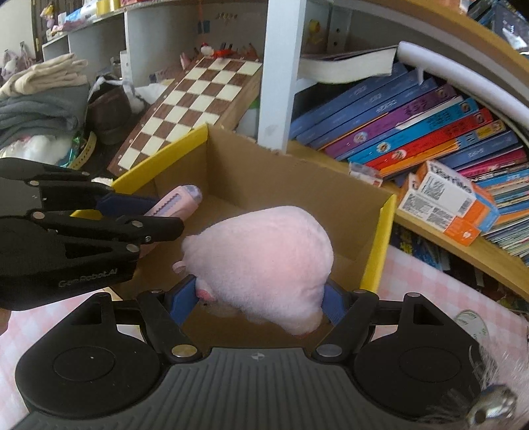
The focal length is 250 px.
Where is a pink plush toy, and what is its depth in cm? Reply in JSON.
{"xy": [264, 258], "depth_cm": 11.6}
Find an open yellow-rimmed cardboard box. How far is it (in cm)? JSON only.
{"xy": [284, 172], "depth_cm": 26.9}
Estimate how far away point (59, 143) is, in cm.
29.7
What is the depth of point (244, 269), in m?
0.117
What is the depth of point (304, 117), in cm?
37.5
